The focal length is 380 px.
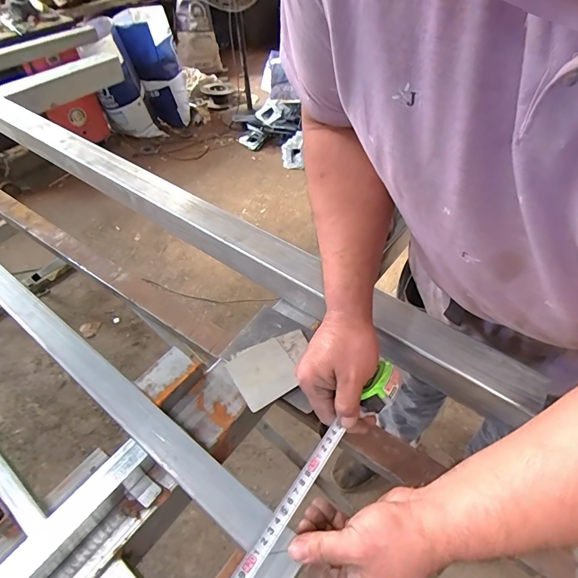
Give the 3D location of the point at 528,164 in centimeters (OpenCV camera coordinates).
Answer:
(14.9, -7.8, 23.6)

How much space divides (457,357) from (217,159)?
78.65 inches

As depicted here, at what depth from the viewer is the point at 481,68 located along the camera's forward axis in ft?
0.715

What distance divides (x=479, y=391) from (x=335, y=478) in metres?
0.752

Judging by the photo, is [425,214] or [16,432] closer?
[425,214]

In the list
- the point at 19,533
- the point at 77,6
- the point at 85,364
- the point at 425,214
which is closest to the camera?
the point at 425,214

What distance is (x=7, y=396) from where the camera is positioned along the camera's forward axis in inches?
49.36

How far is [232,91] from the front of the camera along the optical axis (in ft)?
8.319

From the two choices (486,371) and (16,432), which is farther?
(16,432)

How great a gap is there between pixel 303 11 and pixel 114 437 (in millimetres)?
1226

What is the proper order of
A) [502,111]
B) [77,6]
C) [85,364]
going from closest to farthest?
[502,111], [85,364], [77,6]

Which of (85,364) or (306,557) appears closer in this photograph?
(306,557)

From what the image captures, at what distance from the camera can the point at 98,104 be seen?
207.8 centimetres

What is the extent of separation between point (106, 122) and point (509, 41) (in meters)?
2.469

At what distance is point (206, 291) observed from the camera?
5.086ft

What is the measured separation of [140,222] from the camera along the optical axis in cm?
182.2

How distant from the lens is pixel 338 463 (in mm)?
1087

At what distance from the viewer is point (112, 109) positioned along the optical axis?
2069mm

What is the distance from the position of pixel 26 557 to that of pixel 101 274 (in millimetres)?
489

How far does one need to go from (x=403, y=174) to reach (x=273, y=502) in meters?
1.025

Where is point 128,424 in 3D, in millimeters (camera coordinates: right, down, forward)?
(-181, 153, 427)

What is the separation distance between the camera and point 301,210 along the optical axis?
1.840 meters

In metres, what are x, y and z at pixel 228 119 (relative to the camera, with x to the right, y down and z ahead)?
(-0.372, -1.049, 2.341)
